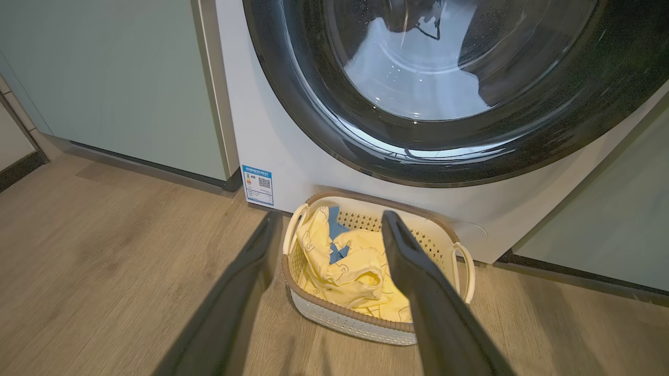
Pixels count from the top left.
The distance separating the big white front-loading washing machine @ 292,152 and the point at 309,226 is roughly 143 millimeters.
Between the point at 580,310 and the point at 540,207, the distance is 339 millimeters.
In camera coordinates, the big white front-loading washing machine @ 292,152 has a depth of 487 millimeters.
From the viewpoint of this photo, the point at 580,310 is 553 millimeters away.
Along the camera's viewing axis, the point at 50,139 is 697 millimeters out.
